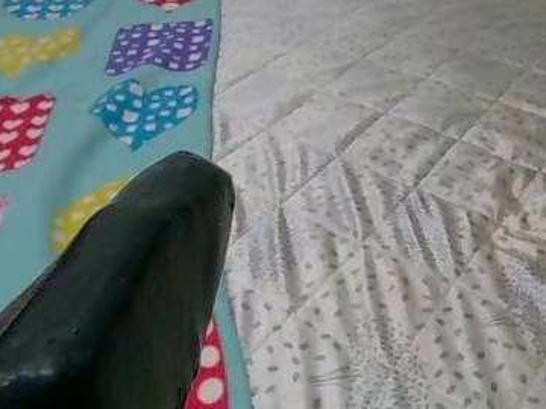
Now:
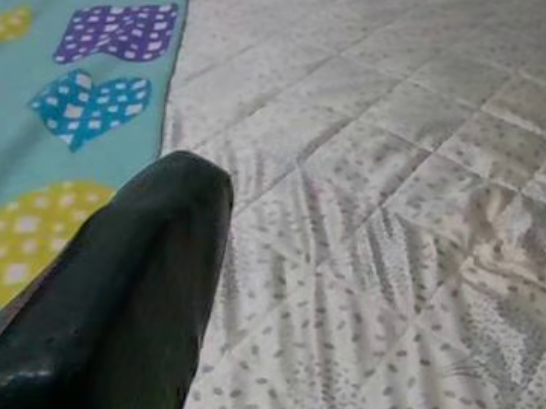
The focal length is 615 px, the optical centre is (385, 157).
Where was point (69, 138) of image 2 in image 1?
[129, 139]
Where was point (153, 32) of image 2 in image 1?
[193, 45]
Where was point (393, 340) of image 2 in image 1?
[438, 298]
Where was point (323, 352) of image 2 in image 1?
[377, 310]
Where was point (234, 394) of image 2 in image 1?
[303, 347]
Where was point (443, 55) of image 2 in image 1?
[460, 54]
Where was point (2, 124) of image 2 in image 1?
[68, 130]
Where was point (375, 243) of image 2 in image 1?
[414, 218]
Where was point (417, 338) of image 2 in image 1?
[460, 296]
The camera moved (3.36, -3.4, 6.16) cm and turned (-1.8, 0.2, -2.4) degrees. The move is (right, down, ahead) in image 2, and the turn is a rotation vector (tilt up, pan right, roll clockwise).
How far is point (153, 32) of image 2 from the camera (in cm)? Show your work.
Same point in image 1: (193, 45)
Lens distortion: small
Corrected for the turn = (193, 45) rotated by (1.8, -0.2, 2.4) degrees = (195, 17)
Parallax in x = 195 - 153 = 42 px
Pixels from centre = 195 - 385 = -190 px
Depth = (focal length × move right - pixels from centre × move ahead) / parallax = (615 × 3.36 - (-190) × 6.16) / 42 = (2066.4 - (-1170.4)) / 42 = 3236.8 / 42 = 77.1 cm
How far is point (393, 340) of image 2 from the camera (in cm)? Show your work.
Same point in image 1: (438, 298)
Lens distortion: small
Corrected for the turn = (438, 298) rotated by (1.8, -0.2, 2.4) degrees = (430, 280)
Parallax in y = 280 - 340 = -60 px
Pixels from centre = 280 - 157 = 123 px
Depth = (focal length × move down - pixels from centre × move ahead) / parallax = (615 × (-3.4) - 123 × 6.16) / (-60) = (-2091 - 757.68) / (-60) = -2848.68 / (-60) = 47.5 cm
